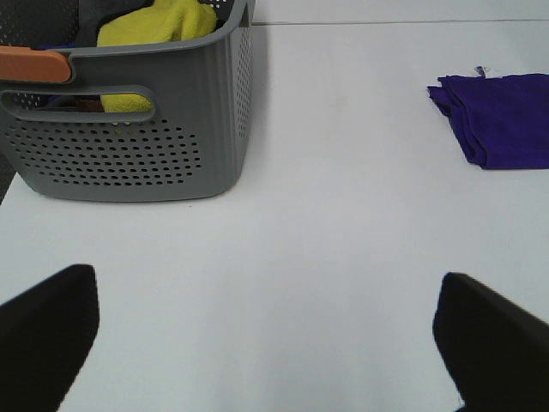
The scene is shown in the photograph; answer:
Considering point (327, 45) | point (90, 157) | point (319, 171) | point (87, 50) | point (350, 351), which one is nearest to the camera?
point (87, 50)

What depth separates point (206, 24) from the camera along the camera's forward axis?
44.9 cm

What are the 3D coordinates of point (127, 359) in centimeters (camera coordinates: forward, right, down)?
(32.9, -11.2, 13.3)

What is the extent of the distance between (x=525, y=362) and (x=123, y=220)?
37.9cm

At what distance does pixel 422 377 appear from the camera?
0.312 m

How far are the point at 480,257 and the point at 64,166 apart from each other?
0.375 m

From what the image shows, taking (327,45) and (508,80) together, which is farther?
(327,45)

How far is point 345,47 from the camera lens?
57.8cm

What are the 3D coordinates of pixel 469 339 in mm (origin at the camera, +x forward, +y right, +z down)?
(104, 48, 37)

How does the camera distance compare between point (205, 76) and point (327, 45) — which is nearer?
point (205, 76)

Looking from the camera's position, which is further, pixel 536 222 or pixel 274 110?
pixel 274 110

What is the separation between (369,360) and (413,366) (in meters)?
0.032

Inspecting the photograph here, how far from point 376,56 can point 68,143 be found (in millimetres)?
394

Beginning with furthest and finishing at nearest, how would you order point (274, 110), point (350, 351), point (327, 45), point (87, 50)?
point (327, 45), point (274, 110), point (350, 351), point (87, 50)

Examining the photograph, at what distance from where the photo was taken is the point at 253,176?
17.26 inches

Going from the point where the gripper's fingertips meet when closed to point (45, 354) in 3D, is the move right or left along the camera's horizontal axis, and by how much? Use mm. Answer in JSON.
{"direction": "left", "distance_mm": 51}

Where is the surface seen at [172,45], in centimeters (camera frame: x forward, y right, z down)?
(28.2, -6.6, -9.4)

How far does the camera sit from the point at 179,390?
12.32 inches

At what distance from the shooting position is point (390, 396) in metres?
0.305

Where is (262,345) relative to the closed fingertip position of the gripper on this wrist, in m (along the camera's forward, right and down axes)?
(0.211, -0.008, 0.092)

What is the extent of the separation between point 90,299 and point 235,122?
26.5 cm

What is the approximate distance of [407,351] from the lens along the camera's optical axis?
32.3cm

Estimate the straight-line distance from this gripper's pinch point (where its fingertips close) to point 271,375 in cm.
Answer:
22.5

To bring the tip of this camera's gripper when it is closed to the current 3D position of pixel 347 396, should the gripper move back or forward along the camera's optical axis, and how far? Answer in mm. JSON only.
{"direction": "forward", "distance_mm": 186}

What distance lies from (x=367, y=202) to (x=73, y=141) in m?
0.269

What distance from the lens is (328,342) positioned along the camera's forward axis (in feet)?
1.084

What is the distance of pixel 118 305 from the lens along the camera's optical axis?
1.170 ft
